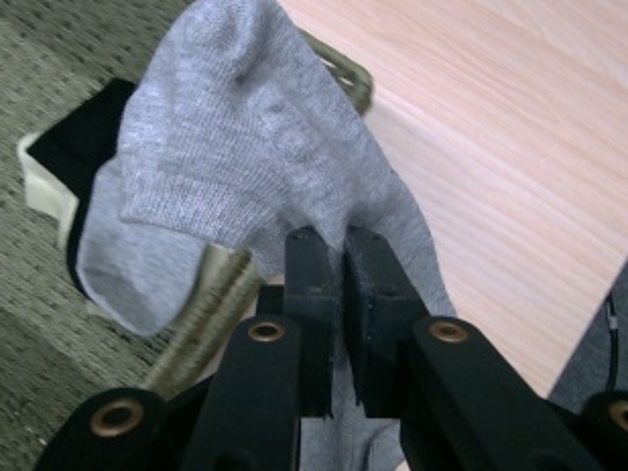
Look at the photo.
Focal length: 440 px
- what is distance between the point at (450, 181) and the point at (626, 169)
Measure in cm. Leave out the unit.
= 12.6
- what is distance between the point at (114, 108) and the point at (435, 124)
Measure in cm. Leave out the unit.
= 22.3
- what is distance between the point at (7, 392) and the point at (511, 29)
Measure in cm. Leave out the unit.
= 43.9
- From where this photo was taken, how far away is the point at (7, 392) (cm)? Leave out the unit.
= 27.8
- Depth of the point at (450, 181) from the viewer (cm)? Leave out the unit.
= 31.5
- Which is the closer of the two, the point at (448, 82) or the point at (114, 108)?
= point at (114, 108)
